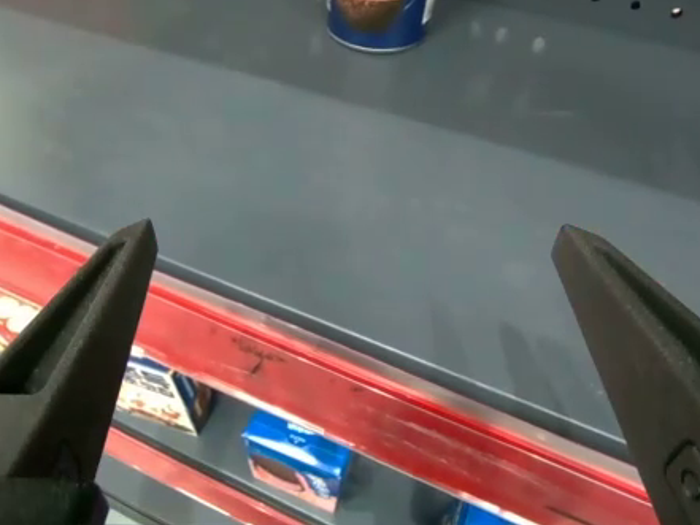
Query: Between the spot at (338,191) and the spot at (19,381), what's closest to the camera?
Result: the spot at (19,381)
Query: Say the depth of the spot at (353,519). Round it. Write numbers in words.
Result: fifty-two centimetres
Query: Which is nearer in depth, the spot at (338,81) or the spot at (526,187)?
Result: the spot at (526,187)
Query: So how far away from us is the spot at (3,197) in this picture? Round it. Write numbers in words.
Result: twenty-three centimetres
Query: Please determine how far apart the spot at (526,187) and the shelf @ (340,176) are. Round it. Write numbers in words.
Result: nine centimetres
